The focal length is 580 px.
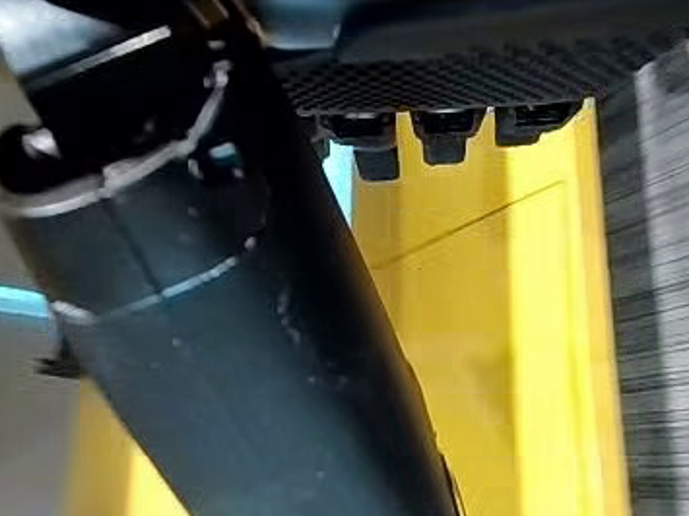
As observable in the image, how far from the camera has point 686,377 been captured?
0.686 meters

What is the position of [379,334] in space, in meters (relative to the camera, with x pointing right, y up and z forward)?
(0.005, -0.011, 0.084)

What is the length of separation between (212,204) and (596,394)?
0.609m

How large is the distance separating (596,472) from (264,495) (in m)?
0.569

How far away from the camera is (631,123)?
852 mm

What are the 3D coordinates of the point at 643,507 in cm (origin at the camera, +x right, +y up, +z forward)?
(37.7, -31.3, 68.5)

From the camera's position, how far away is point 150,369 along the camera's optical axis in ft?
0.230

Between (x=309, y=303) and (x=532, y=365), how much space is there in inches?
24.64

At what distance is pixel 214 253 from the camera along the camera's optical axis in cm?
6.5

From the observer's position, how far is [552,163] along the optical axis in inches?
27.38

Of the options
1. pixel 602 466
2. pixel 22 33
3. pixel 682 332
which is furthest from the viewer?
pixel 682 332

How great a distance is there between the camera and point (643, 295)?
0.764m

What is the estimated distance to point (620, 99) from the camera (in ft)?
2.892

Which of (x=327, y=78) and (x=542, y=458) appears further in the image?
(x=542, y=458)

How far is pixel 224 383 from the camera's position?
7.1cm

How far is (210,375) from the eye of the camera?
0.232ft

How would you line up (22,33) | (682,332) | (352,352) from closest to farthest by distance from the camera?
(22,33), (352,352), (682,332)

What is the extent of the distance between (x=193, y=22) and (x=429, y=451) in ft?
0.233

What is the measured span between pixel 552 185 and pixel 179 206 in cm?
68.3

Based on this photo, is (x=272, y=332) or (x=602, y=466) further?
(x=602, y=466)

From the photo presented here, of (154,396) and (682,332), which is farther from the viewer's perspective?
(682,332)

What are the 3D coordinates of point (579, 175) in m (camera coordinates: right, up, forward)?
(0.272, 0.095, 0.672)

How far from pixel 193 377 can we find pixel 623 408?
2.623ft
